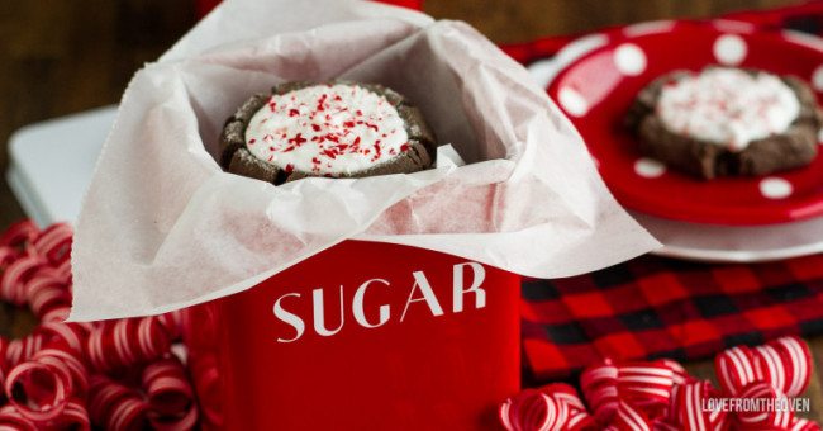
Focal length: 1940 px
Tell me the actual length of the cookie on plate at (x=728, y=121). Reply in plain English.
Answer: Approximately 78 millimeters.
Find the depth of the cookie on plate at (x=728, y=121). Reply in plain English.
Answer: That's 768 millimeters.
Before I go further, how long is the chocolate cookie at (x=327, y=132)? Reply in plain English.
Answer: About 69 millimeters, I think.
